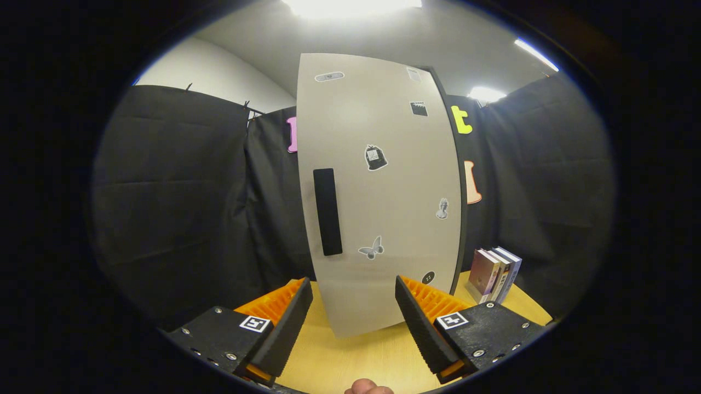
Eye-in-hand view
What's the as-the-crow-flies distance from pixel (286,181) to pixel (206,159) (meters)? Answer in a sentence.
Measured point to point, pixel (286,181) and pixel (206,159) are 0.543 m apart.
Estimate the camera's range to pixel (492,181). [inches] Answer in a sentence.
Along the camera's viewing axis, pixel (492,181) is 38.5 in out.
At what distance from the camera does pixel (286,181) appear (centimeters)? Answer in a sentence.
From where the picture was taken, pixel (286,181) is about 102.9 cm away.
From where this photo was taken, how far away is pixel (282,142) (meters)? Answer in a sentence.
From the lens, pixel (282,142) is about 1.058 m away.
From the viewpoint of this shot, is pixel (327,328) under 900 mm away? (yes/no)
yes
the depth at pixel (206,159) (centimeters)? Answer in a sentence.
Relative to the camera, pixel (206,159) sits at a depth of 73.3 cm.
